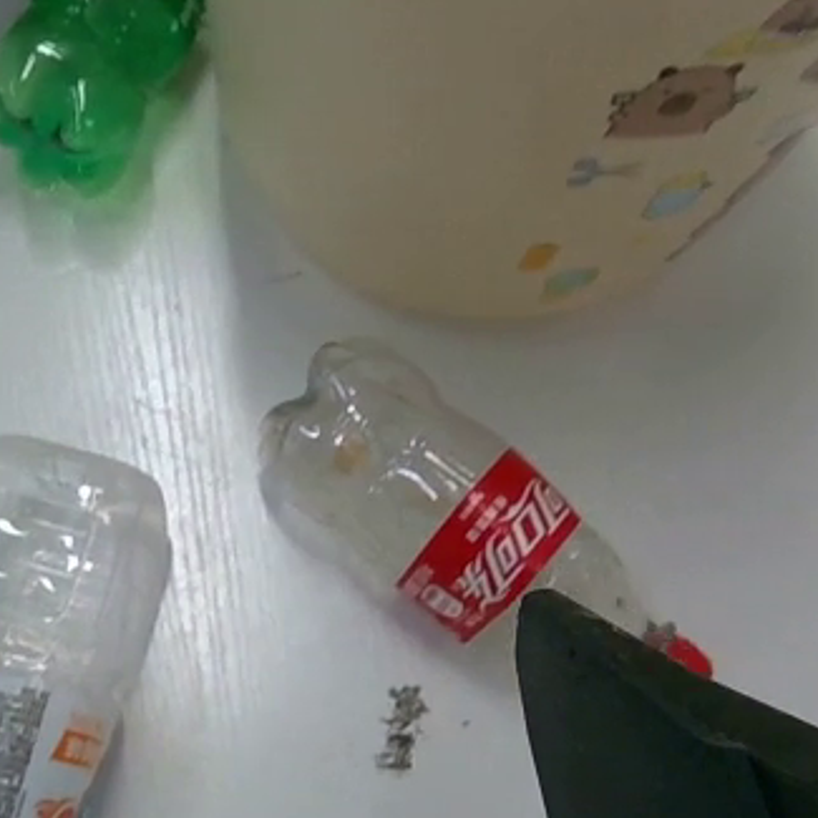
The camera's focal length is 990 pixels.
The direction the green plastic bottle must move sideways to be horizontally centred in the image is right.
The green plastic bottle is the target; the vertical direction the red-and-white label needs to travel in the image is up.
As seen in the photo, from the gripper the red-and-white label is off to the right.
